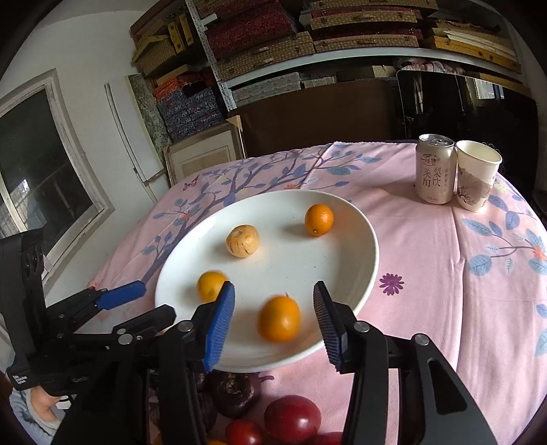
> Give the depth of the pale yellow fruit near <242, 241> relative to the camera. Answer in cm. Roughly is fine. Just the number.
24
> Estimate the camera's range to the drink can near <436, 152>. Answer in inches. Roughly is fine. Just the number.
8
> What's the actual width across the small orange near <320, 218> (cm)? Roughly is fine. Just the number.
3
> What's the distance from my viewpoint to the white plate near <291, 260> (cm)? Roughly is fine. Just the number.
24
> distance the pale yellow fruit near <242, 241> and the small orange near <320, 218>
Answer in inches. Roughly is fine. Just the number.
4
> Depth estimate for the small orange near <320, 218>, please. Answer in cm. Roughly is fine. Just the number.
24
